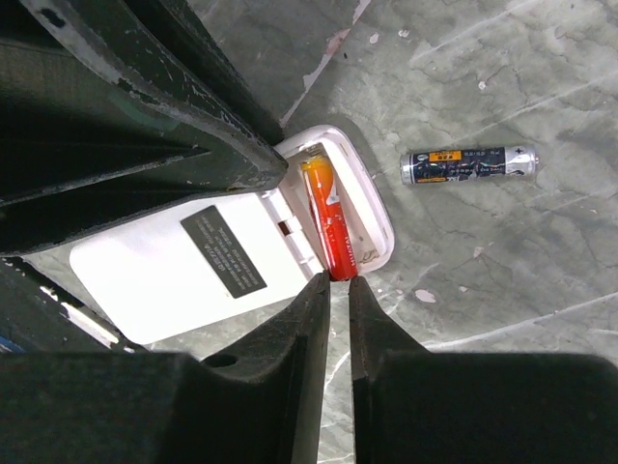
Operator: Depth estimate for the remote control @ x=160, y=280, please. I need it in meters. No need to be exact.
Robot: About 0.18 m from the camera.
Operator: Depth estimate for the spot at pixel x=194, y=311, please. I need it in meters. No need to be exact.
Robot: About 0.19 m from the camera.
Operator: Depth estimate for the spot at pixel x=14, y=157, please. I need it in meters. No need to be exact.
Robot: About 0.09 m from the camera.
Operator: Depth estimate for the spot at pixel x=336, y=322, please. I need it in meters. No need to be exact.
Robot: About 0.19 m from the camera.
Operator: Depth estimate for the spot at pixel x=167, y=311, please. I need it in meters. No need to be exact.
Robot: About 0.20 m from the camera.
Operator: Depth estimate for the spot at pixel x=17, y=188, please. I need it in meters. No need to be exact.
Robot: About 0.09 m from the camera.
